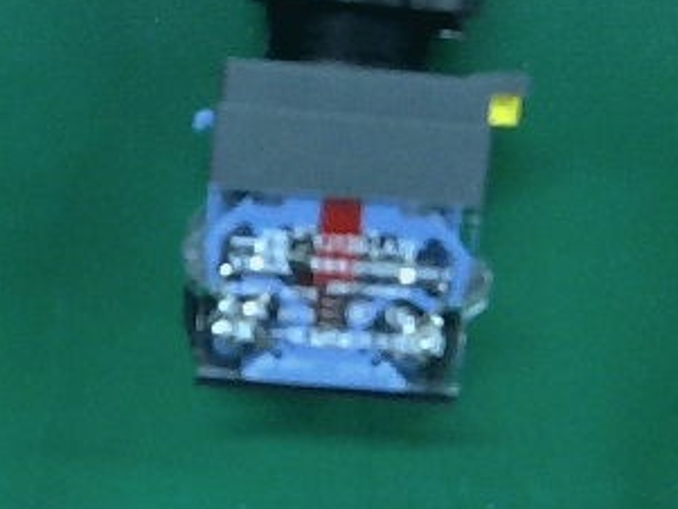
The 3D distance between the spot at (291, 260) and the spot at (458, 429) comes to 4.2 cm.
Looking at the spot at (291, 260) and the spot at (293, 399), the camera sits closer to the spot at (291, 260).
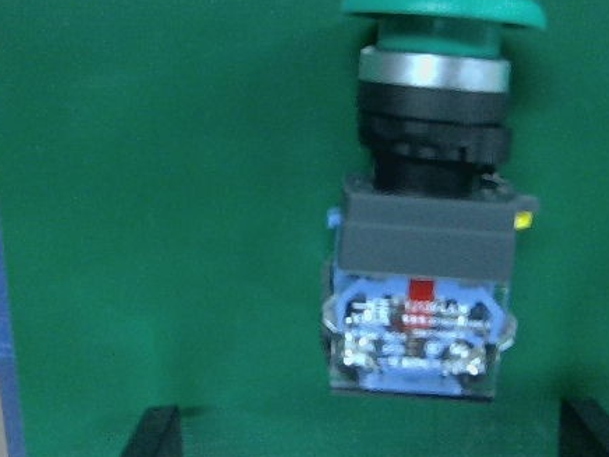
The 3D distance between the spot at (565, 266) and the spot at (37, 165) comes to 11.7 cm.
